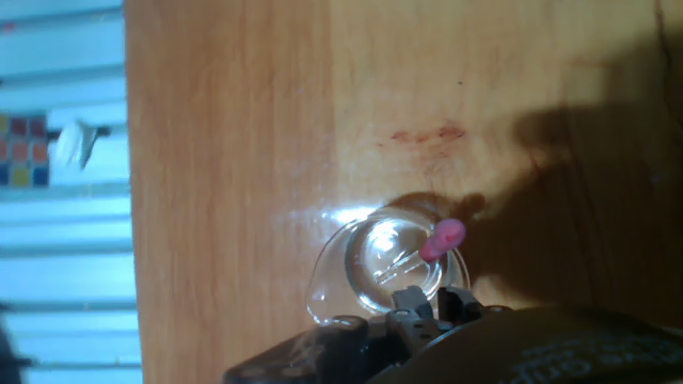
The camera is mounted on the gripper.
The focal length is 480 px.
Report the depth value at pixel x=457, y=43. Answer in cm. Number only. 33.7
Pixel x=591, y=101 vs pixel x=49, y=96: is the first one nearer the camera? yes
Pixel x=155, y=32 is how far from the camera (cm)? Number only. 37.4
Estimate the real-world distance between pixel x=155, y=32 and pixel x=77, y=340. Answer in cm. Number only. 25.4
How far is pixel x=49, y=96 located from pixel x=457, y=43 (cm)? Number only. 32.1
